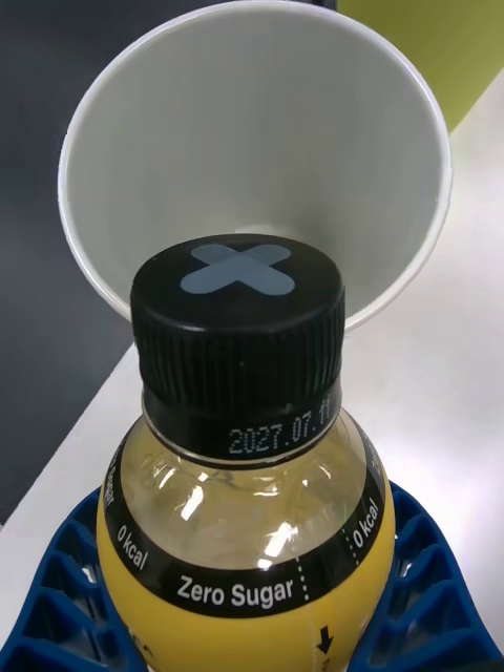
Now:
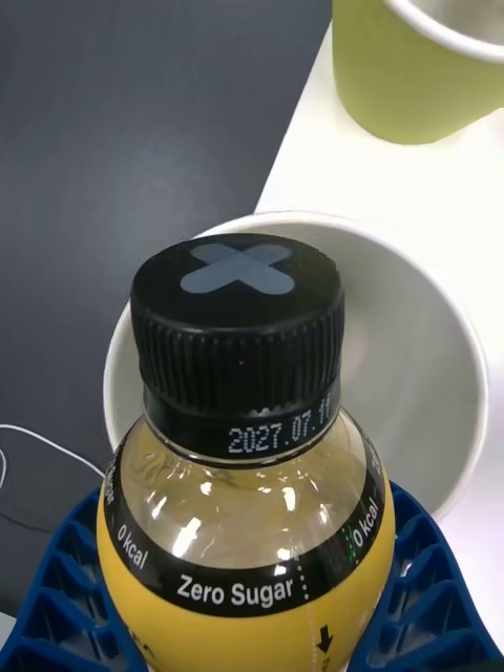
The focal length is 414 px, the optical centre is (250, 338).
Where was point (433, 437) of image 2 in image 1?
[398, 256]
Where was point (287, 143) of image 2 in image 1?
hidden
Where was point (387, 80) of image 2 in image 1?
[375, 20]
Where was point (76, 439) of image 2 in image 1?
[13, 370]
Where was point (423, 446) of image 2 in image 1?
[388, 273]
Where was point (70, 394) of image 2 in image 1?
[26, 321]
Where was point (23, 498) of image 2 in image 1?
out of view
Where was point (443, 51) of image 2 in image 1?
out of view
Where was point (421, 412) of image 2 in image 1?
[388, 259]
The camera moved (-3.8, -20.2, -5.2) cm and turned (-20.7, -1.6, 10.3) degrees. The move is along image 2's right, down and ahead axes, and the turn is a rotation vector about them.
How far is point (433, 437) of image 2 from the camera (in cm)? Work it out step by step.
Same point in image 1: (398, 256)
Lens distortion: small
With the camera's turn undone = (398, 256) rotated by (20.7, 1.6, -10.3) degrees = (402, 46)
Shift in y = 46 − 437 = -391 px
Pixels from centre = 46 − 338 = -292 px
Depth = (focal length × move down − pixels from centre × move ahead) / shift = (414 × (-20.2) − (-292) × (-5.2)) / (-391) = (-8362.8 − 1518.4) / (-391) = -9881.2 / (-391) = 25.3 cm
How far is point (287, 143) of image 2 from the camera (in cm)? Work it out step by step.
Same point in image 1: hidden, so can't triangulate
Estimated depth ≈ 41.2 cm
